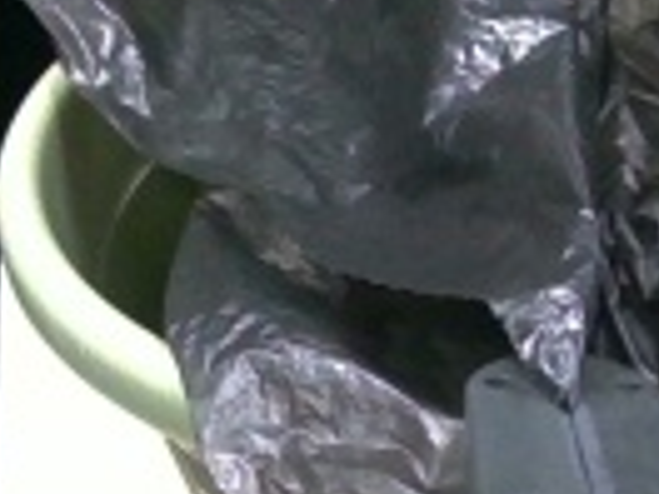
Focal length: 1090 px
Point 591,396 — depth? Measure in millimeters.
about 91 millimeters
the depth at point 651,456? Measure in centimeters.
about 8.1 centimeters
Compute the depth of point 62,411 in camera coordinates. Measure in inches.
about 17.5 inches
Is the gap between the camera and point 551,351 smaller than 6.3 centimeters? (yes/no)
no
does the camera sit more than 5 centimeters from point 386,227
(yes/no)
yes
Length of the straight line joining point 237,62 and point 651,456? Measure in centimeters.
about 8.0 centimeters
